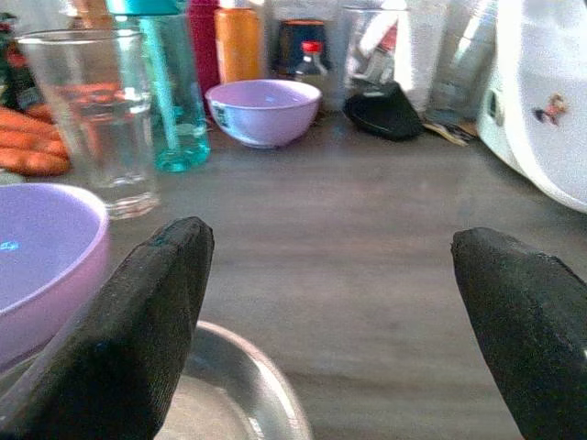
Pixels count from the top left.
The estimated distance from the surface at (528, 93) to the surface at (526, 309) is 0.320 metres.
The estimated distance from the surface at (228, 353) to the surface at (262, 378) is 0.022 metres.
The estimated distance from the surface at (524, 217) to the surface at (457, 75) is 0.272 metres.
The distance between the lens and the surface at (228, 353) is 0.173 metres.
